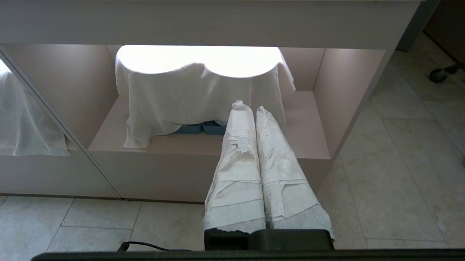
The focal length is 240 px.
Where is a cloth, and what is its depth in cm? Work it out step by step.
Location: (174, 98)
Edges: (128, 97), (293, 79)
Apparent size = √((293 - 128)² + (97 - 79)²) = 166 px
Physical size ≈ 51.5 cm
Distance = focal length · physical size / apparent size = 240 · 51.5 / 166 = 74.5 cm
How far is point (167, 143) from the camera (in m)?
0.811
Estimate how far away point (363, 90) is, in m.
0.552
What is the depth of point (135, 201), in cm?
110.0
